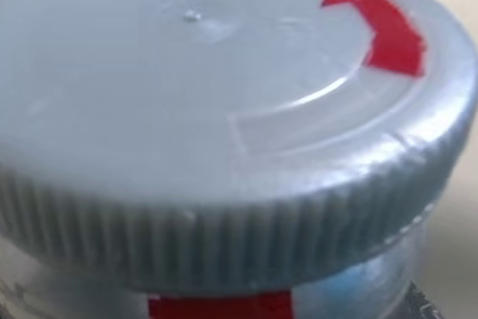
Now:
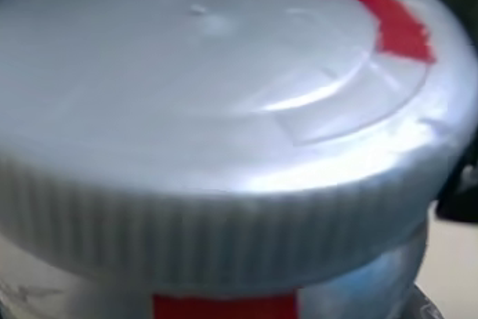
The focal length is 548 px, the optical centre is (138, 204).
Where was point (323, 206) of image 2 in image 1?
on the gripper
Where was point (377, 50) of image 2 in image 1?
moved
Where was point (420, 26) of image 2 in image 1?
on the gripper
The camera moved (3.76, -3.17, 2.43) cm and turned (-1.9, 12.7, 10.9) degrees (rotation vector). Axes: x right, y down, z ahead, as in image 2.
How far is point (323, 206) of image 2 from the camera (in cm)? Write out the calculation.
In image 1: it moves with the camera, so can't triangulate
Depth ≈ 5.2 cm
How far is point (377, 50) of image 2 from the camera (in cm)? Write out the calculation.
In image 1: it moved, so can't triangulate
Depth ≈ 6.3 cm
